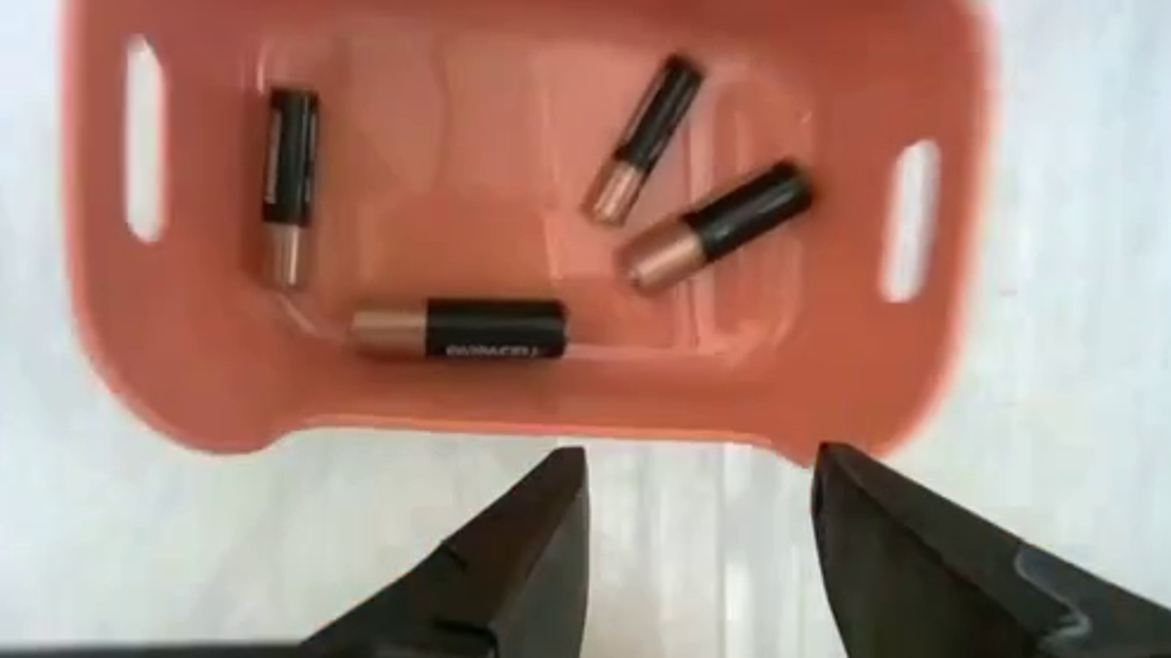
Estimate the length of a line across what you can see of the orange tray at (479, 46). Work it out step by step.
Actual size ≈ 15.4 cm
Edge pixels: (67, 200), (975, 200)
Size in pixels = 975 − 67 = 908 px
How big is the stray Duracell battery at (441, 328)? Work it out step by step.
Actual size ≈ 4.8 cm
Edge pixels: (351, 328), (566, 328)
Size in pixels = 566 − 351 = 215 px
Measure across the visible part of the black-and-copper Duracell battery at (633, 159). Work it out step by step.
Actual size ≈ 4.2 cm
Edge pixels: (598, 222), (690, 59)
Size in pixels = √((690 − 598)² + (222 − 59)²) = 187 px
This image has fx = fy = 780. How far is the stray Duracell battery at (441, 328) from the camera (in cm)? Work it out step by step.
Depth = focal length × actual size ÷ size in pixels = 780 × 4.8 ÷ 215 = 17.4 cm
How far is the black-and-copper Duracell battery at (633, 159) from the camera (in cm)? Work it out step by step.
Depth = focal length × actual size ÷ size in pixels = 780 × 4.2 ÷ 187 = 17.5 cm
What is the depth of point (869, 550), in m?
0.087
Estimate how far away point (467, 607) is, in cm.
6.4
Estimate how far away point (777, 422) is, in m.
0.168
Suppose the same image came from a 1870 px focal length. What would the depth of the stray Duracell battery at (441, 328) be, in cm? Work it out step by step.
Depth = focal length × actual size ÷ size in pixels = 1870 × 4.8 ÷ 215 = 41.7 cm
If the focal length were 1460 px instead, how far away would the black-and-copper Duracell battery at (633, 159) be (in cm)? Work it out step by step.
Depth = focal length × actual size ÷ size in pixels = 1460 × 4.2 ÷ 187 = 32.8 cm
